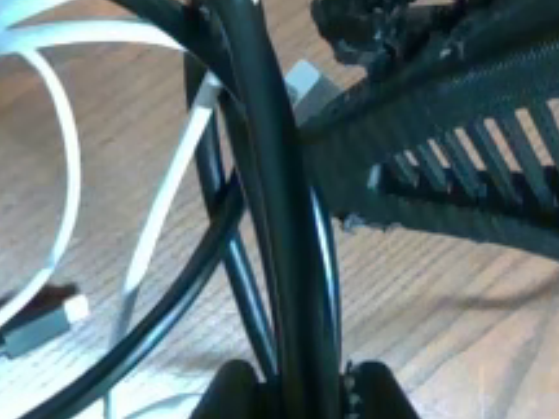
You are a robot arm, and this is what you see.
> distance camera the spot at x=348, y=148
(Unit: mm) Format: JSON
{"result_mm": 121}
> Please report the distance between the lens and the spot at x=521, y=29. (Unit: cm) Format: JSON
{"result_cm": 9.4}
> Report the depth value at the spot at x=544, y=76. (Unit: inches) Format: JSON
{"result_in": 3.7}
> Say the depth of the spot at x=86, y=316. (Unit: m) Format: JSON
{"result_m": 0.271}
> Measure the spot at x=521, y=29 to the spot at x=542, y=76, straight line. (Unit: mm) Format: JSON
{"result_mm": 6}
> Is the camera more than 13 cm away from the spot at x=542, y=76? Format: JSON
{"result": false}
